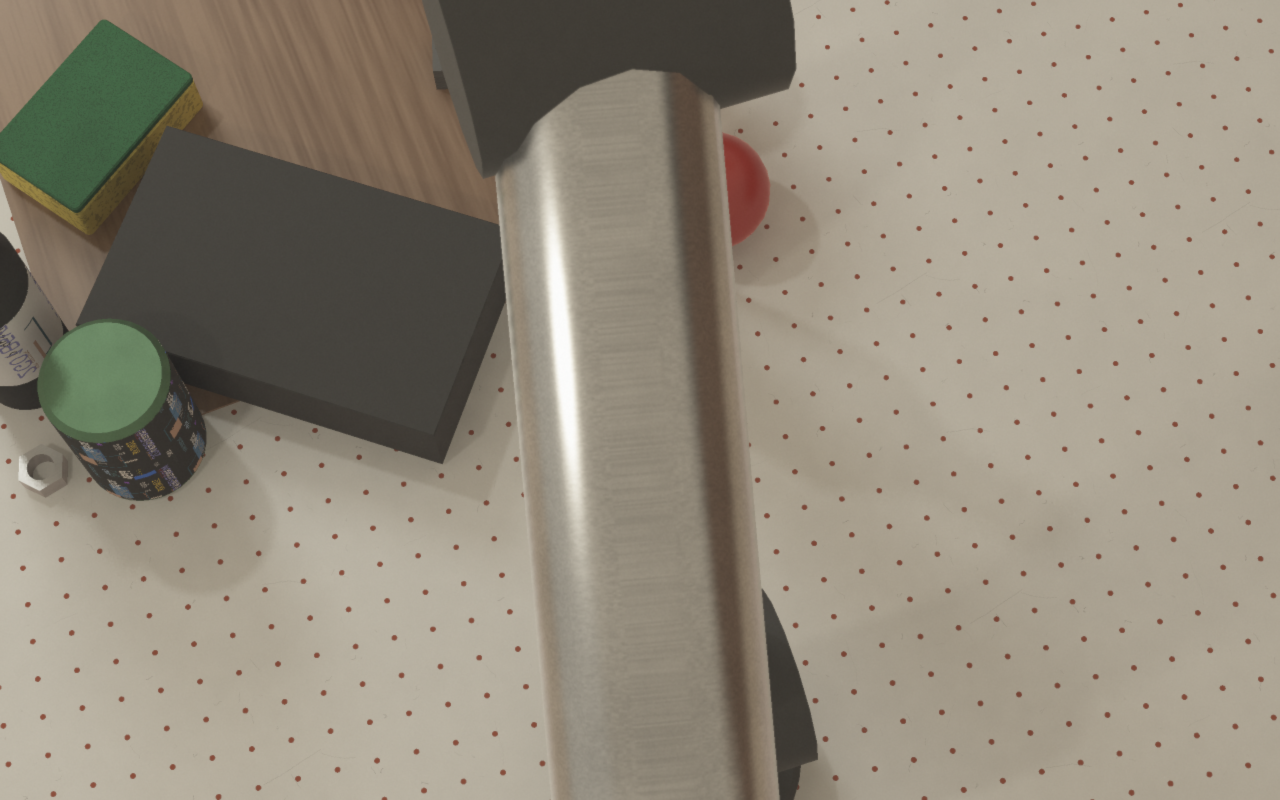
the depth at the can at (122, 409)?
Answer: 1.23 m.
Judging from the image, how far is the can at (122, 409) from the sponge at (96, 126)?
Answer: 0.23 m.
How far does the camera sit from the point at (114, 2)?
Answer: 1.45 m.
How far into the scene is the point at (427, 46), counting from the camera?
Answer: 1.44 m.
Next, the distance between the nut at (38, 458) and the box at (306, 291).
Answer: 0.19 m.
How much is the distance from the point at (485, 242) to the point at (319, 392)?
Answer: 0.13 m.
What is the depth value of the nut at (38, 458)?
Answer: 1.33 m.
